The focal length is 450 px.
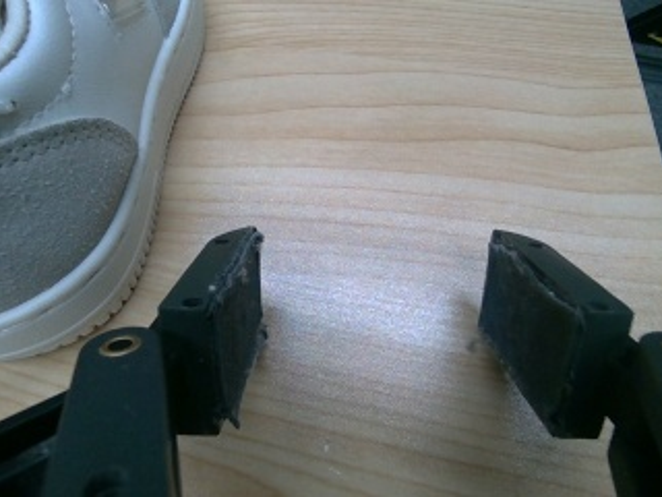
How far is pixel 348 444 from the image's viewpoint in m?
0.10

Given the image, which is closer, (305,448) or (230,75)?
(305,448)

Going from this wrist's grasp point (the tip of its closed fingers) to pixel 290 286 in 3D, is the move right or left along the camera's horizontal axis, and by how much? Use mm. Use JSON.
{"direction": "left", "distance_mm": 20}

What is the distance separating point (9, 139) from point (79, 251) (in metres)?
0.03

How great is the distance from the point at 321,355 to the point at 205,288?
0.04 m

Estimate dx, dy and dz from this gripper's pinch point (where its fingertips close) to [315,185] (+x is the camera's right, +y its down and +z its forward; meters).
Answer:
(-0.015, -0.024, 0.016)

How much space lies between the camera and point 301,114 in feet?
0.47

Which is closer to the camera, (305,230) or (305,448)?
(305,448)

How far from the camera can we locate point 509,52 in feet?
0.51

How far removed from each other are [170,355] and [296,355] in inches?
1.65

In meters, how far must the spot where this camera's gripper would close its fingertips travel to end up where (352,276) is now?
0.005

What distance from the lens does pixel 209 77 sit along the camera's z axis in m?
0.15

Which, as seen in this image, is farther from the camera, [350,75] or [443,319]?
[350,75]

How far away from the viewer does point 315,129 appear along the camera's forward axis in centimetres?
13.9

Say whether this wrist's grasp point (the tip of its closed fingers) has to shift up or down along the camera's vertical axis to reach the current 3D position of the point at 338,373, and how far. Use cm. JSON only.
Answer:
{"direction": "down", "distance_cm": 2.2}

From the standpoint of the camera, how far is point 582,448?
3.74 inches

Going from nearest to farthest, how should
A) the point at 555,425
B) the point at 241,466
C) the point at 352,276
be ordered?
the point at 555,425, the point at 241,466, the point at 352,276

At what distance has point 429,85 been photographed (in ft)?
0.49

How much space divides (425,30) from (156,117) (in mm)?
102

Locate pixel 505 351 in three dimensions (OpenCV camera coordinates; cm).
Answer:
(3.3, 1.9, 8.4)

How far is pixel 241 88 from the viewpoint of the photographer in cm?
14.7

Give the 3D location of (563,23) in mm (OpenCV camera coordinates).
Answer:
(87, -84, 165)

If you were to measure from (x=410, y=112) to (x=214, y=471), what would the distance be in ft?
0.37

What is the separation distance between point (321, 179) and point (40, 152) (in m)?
0.07

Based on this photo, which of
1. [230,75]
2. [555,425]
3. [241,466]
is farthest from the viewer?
[230,75]

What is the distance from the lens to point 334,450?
0.314ft

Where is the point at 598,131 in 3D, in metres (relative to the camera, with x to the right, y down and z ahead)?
(0.084, -0.037, 0.139)
